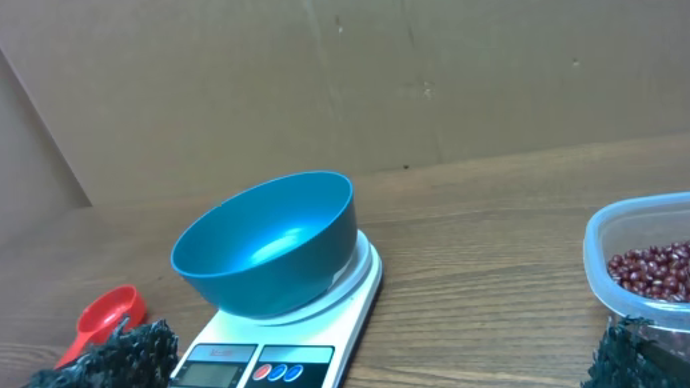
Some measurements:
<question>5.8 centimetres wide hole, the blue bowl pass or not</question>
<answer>no</answer>
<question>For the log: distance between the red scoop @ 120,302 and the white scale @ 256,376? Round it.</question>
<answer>26 centimetres</answer>
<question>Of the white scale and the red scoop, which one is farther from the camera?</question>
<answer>the red scoop</answer>
